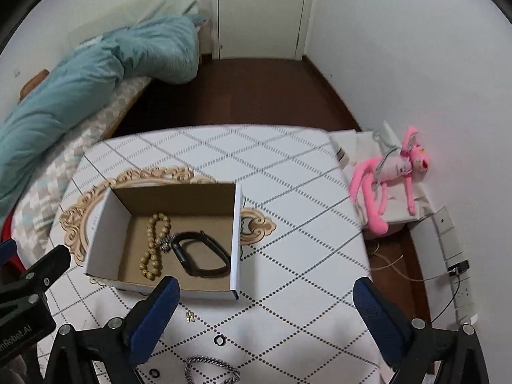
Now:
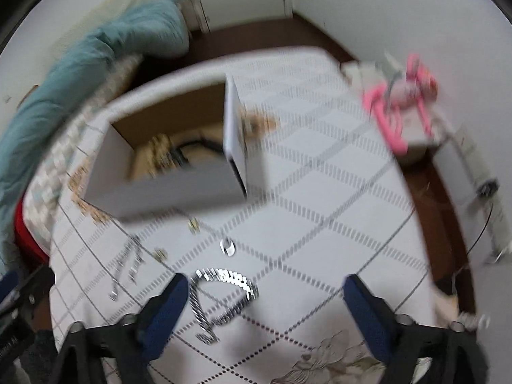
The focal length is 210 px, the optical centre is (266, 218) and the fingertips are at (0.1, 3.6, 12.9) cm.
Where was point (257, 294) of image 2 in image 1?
[240, 377]
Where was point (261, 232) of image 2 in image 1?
[247, 333]
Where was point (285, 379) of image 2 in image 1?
out of view
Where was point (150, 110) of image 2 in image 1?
[156, 189]
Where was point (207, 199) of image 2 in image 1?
[205, 298]
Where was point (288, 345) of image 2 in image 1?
out of view
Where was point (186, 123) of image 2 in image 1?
[189, 210]
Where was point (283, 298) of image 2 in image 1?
[260, 381]
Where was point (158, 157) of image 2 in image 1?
[158, 239]
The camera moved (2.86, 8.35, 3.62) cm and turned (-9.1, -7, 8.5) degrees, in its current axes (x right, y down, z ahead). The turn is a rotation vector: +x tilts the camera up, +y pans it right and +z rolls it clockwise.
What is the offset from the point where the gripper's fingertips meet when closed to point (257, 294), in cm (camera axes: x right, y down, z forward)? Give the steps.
Same point in image 1: (240, 377)
Lens distortion: too large to triangulate
Depth by eye ~ 18.2 cm
Right of the camera ~ -0.8 cm
Down from the camera ~ 6.9 cm
From the fingertips = (right, down, depth) - fingertips = (-0.8, 6.9, 18.2) - (0.1, 3.6, 12.9) = (-0.9, 3.3, 5.3) cm
Between the fingers? no
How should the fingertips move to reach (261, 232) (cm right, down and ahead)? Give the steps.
Same point in image 1: (247, 333)
Lens distortion: too large to triangulate
Depth by eye ~ 20.1 cm
Right of the camera = (x - centre x) * depth / focal length = (261 - 266) * 20.1 / 210 = -0.5 cm
Down from the camera = (y - centre y) * depth / focal length = (232 - 218) * 20.1 / 210 = 1.3 cm
From the fingertips = (right, down, depth) - fingertips = (-0.5, 1.3, 20.1) - (0.1, 3.6, 12.9) = (-0.6, -2.3, 7.2) cm
Between the fingers? no
